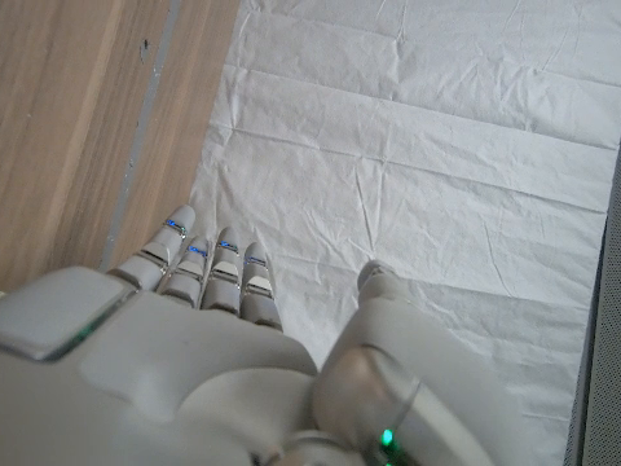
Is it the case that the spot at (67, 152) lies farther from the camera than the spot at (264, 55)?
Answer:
No
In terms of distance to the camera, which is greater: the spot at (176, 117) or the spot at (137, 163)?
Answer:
The spot at (176, 117)
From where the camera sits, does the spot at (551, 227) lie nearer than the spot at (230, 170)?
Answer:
No
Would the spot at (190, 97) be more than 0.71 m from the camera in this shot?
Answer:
No
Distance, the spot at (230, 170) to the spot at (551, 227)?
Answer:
0.647 m
